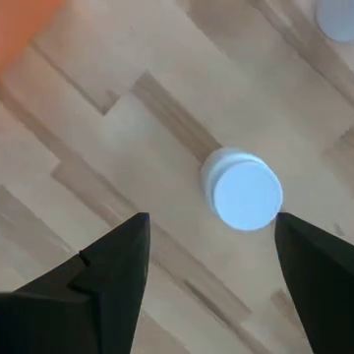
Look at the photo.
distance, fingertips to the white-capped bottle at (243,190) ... 55 mm.
